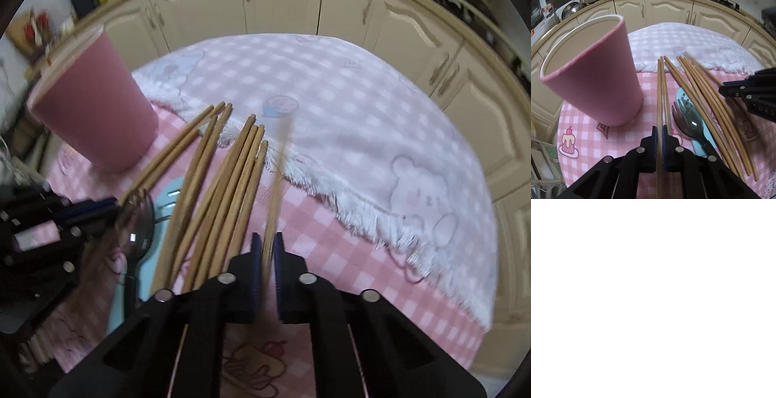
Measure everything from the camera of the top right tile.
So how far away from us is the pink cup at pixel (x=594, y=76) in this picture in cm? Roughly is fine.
5 cm
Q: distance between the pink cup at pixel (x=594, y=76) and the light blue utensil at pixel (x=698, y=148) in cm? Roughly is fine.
13 cm
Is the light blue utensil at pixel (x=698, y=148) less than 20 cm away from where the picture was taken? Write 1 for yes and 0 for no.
1
